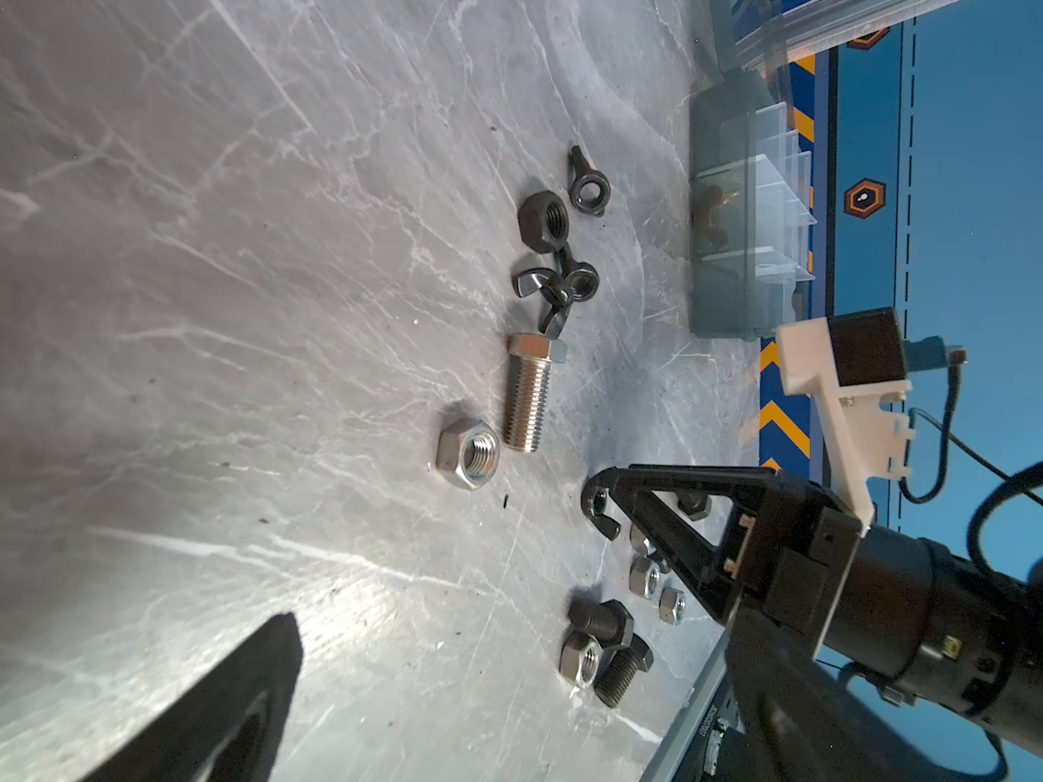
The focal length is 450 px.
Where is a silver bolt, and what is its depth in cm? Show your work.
Location: (539, 351)
Edge pixels: (533, 451), (538, 333)
Apparent span = sqrt((538 - 533)^2 + (451 - 333)^2) = 118 px
Real span: about 5.0 cm
Distance = focal length * real span / apparent span = 450 * 5.0 / 118 = 19.1 cm
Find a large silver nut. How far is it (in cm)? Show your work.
Location: (468, 453)
Edge pixels: (438, 449), (498, 458)
Apparent span = sqrt((498 - 438)^2 + (458 - 449)^2) = 61 px
Real span: about 2.5 cm
Distance = focal length * real span / apparent span = 450 * 2.5 / 61 = 18.4 cm
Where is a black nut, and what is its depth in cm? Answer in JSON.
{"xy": [543, 215], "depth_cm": 20.6}
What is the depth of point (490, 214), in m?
0.20
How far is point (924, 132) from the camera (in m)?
0.55
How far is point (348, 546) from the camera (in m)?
0.15
